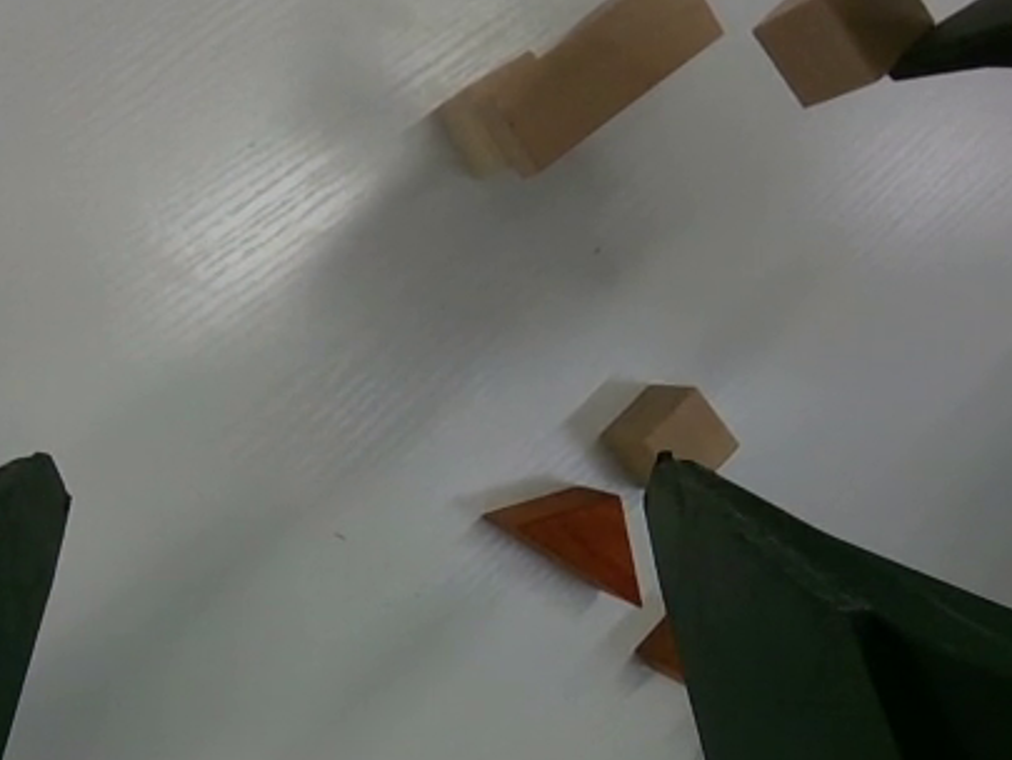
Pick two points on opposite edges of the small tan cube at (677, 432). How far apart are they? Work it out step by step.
True span: about 3.8 cm
Edge pixels: (629, 471), (711, 406)
Span in the image = sqrt((711 - 629)^2 + (471 - 406)^2) = 105 px
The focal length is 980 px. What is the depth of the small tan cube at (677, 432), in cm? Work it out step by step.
Depth = focal length * true span / span in the image = 980 * 3.8 / 105 = 35.5 cm
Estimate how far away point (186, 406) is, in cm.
32.4
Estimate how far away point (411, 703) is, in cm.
34.8
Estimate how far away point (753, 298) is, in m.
0.393
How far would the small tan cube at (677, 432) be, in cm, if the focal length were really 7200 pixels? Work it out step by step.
Depth = focal length * true span / span in the image = 7200 * 3.8 / 105 = 260.6 cm
